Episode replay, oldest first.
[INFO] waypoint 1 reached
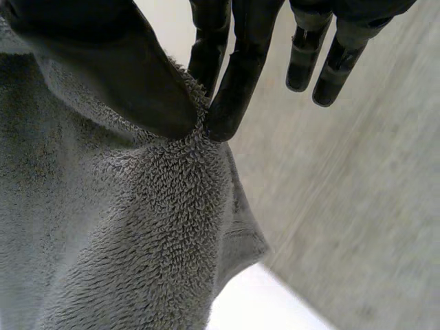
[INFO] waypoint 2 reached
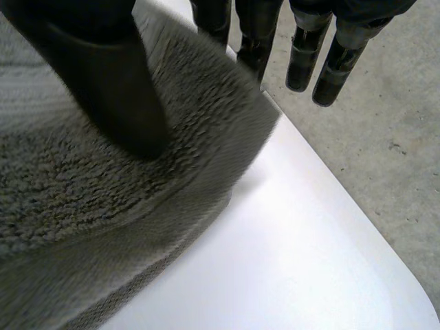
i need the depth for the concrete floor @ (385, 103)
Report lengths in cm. Close to 43.8 centimeters.
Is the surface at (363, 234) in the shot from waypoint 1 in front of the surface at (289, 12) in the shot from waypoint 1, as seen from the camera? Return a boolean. true
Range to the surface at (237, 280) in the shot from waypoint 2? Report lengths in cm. I'd say 22.8 centimeters.
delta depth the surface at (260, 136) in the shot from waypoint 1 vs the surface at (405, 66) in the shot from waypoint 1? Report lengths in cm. The surface at (260, 136) in the shot from waypoint 1 is 18.4 centimeters farther back.
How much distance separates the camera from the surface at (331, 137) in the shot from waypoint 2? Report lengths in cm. Estimated at 48.7 centimeters.
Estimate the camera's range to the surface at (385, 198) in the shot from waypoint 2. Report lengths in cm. 46.1 centimeters from the camera.
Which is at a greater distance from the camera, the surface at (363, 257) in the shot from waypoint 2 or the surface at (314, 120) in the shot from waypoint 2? The surface at (314, 120) in the shot from waypoint 2 is further away.
